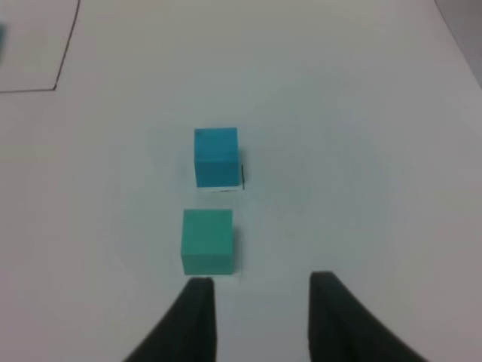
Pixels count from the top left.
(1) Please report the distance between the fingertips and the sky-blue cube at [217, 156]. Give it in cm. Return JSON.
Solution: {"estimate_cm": 29.6}
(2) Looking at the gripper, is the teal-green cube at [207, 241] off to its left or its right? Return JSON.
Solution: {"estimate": "left"}
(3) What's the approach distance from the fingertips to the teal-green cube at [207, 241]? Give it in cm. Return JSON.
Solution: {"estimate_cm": 21.6}
